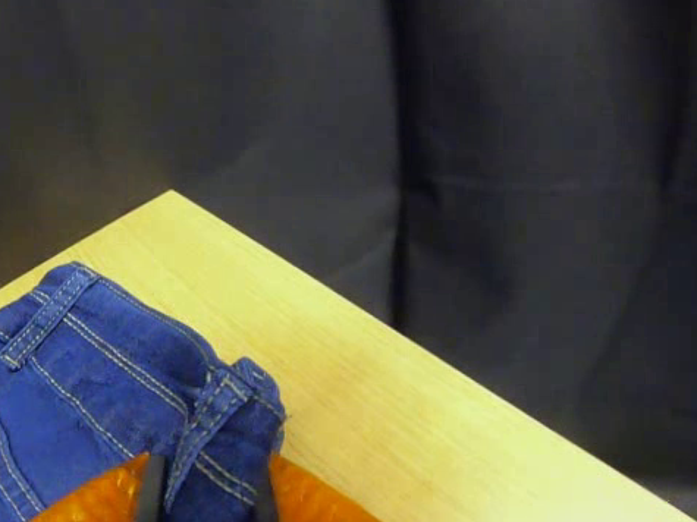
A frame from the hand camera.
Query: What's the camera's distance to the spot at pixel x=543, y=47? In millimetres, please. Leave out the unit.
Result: 335
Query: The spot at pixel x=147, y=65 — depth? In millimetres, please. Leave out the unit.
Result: 251
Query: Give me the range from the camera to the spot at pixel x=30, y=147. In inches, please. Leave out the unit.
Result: 8.8
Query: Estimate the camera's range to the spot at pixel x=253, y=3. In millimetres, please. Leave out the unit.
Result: 279
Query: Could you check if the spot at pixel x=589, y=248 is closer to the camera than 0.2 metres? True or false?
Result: false
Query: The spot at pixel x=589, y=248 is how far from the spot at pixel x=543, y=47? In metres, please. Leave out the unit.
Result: 0.214
